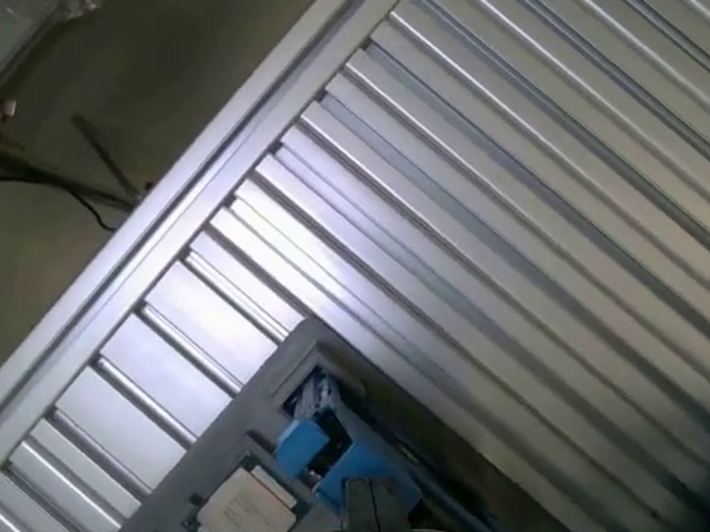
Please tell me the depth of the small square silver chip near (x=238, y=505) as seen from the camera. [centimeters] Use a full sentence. The camera is separated from the small square silver chip near (x=238, y=505) by 30.2 centimeters.
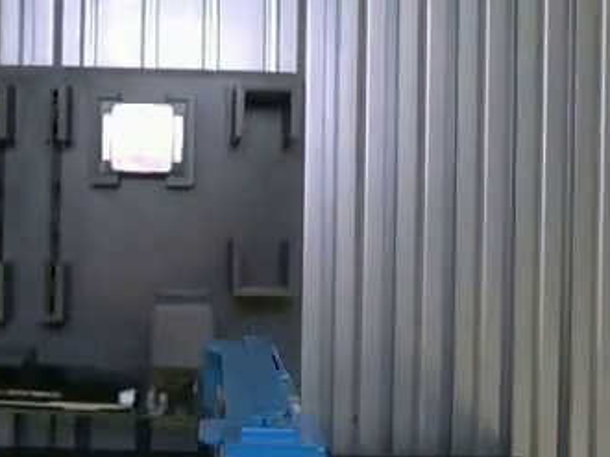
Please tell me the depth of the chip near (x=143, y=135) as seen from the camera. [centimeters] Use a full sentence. The camera is separated from the chip near (x=143, y=135) by 43.4 centimeters.
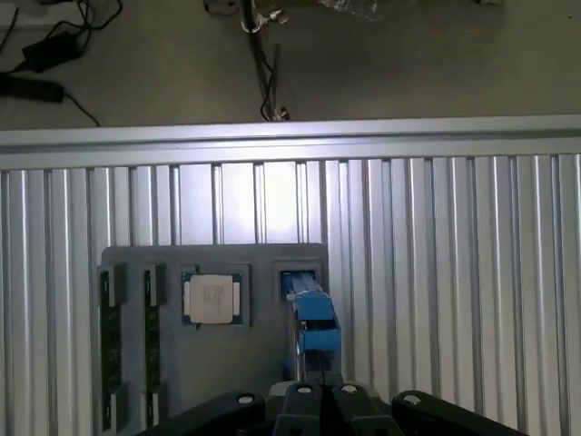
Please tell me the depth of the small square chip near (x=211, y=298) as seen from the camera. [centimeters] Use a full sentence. The camera is separated from the small square chip near (x=211, y=298) by 30.6 centimeters.
